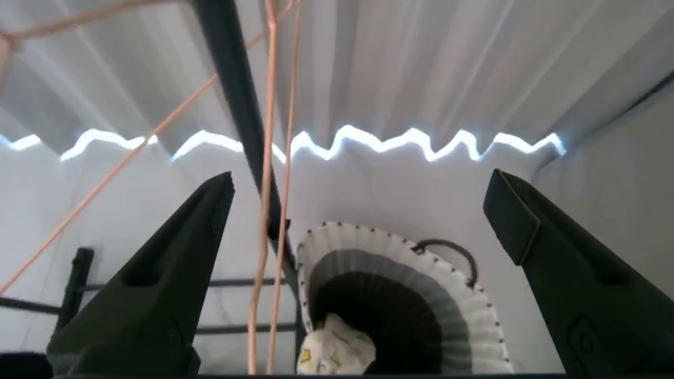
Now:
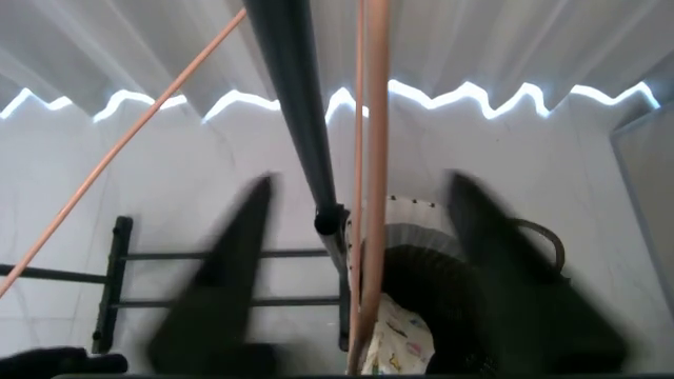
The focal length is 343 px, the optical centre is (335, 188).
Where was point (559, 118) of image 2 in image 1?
[488, 162]
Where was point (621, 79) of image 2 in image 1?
[536, 128]
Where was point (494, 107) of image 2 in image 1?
[435, 151]
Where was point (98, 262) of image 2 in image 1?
[54, 292]
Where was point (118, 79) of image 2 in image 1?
[90, 120]
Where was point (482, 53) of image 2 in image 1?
[420, 106]
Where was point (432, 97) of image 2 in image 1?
[382, 140]
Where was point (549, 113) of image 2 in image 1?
[480, 157]
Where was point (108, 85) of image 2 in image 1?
[79, 125]
